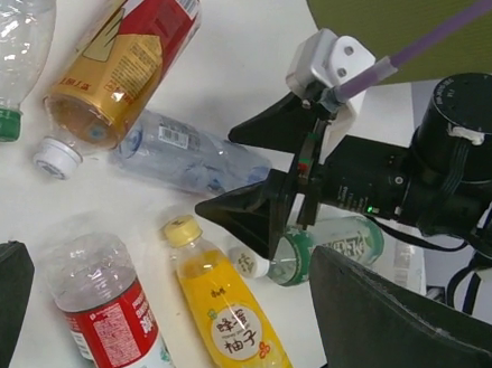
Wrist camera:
Looking at this image, which object is farther from the gripper's fingertips: the yellow cap seen at (182, 230) or the white cap seen at (56, 158)?
The yellow cap.

Hey, how would you shift the yellow cap seen at (182, 230) so it ends up where the bottle seen at (241, 340) is? Use the camera's left/right, up/down and forward/back. A rough figure will do.
0.05 m to the right / 0.10 m down / 0.01 m forward.

